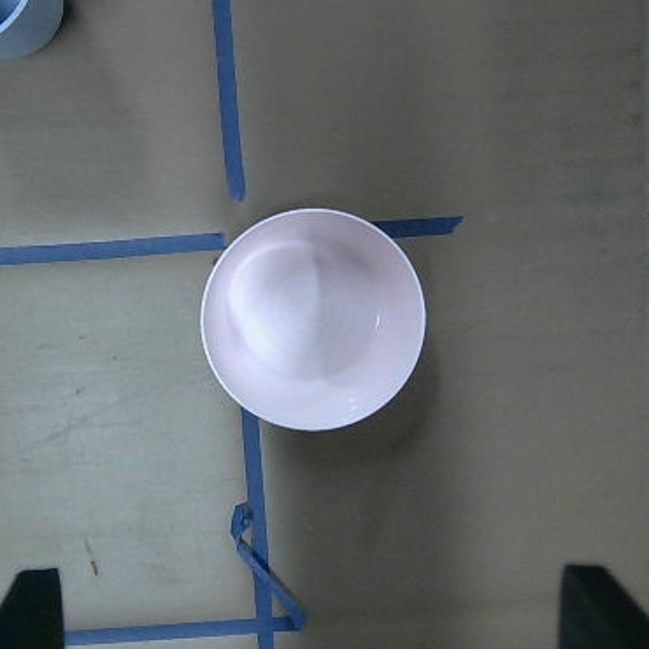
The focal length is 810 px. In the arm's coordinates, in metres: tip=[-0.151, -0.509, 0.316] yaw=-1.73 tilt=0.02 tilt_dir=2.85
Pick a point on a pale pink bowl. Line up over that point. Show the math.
Pale pink bowl: pixel (314, 321)
Spot straight below the gripper: (275, 314)
Offset right in the image ≈ 0.023 m
Offset up in the image ≈ -0.004 m
Image right, in the arm's axes = (cos(yaw), sin(yaw)) = (cos(-1.73), sin(-1.73)) = (-0.159, -0.987)
Image up, in the arm's axes = (-sin(yaw), cos(yaw)) = (0.987, -0.159)
Move = offset right · image right + offset up · image up = 0.023 · (-0.159, -0.987) + (-0.004) · (0.987, -0.159) = (-0.008, -0.022) m
Target = tip + move = (-0.151, -0.509) + (-0.008, -0.022) = (-0.159, -0.531) m
Length of the move = √((-0.008)² + (-0.022)²) = 0.023 m
Lined up before the move (within 0.02 m)? 0.023 ≥ 0.02, so no
